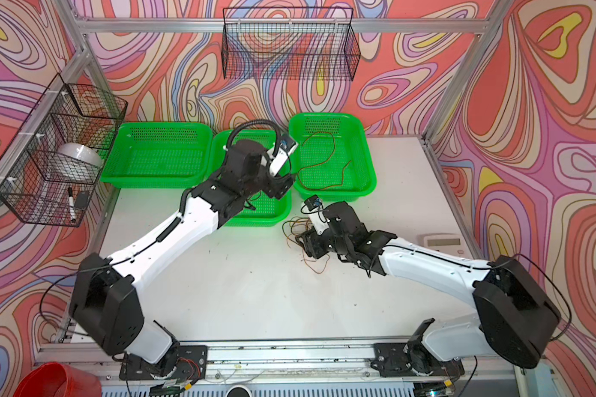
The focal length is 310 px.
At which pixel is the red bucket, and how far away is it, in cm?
(65, 384), 59.4 cm
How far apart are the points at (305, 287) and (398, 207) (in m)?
0.422
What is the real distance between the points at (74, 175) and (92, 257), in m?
0.388
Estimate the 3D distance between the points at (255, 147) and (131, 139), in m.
0.744
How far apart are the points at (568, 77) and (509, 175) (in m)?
0.280
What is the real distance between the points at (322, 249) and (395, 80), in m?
0.685
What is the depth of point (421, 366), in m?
0.664
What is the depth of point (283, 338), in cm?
79.3
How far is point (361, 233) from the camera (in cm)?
68.3
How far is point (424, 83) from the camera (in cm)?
111.9
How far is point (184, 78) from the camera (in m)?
1.080
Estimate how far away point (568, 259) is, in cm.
69.7
